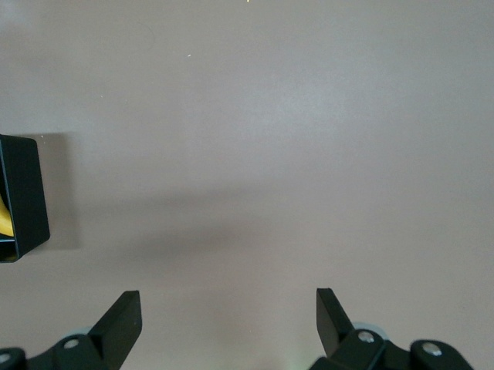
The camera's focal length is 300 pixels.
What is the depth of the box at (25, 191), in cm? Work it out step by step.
Physical span ≈ 22.7 cm
Opposite edges: (25, 137), (25, 253)
Span in the image = 253 - 137 = 116 px
Depth = focal length · physical span / span in the image = 300 · 22.7 / 116 = 58.7 cm
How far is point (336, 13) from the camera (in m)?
0.569
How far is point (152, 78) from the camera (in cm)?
59.8
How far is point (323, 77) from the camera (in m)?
0.588
